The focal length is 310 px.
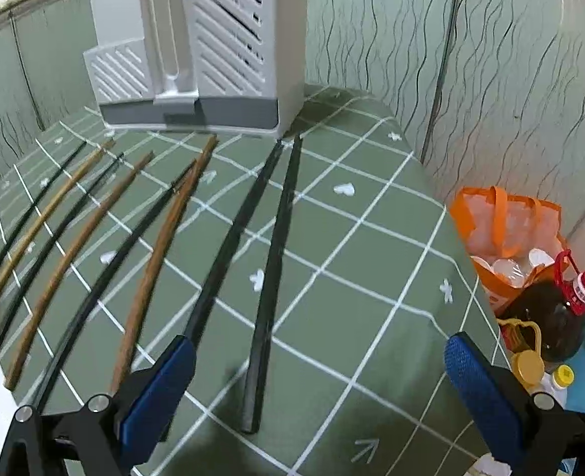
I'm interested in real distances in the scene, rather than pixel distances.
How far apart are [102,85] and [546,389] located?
72.6cm

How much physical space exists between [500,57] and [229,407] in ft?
2.153

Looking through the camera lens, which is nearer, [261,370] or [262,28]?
[261,370]

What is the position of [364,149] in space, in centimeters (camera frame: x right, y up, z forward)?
(6.4, 8.0, 26.7)

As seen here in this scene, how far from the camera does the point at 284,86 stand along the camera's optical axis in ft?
0.839

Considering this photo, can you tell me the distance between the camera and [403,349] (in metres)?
0.139

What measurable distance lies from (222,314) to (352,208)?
0.373ft

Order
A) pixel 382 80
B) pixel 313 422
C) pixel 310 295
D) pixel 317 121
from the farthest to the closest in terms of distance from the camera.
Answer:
1. pixel 382 80
2. pixel 317 121
3. pixel 310 295
4. pixel 313 422

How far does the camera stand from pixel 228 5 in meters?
0.192

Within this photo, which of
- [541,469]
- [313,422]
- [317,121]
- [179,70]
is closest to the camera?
[541,469]

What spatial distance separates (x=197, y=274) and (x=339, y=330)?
0.296 ft

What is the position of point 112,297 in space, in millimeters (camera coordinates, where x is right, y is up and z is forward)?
(-115, -36, 170)

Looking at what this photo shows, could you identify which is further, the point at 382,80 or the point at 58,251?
the point at 382,80

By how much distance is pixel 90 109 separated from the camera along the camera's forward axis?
39.4 centimetres

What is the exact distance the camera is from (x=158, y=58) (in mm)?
246

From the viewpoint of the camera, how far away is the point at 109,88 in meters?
0.278

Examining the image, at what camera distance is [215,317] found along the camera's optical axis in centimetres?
16.1

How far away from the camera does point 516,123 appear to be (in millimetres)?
473

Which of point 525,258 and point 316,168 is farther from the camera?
point 525,258

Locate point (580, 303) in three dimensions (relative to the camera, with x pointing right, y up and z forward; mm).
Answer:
(422, -91, 299)

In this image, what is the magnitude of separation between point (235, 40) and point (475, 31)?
481 millimetres

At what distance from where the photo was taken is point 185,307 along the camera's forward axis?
16.6 cm

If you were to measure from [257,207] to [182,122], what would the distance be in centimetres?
15.3
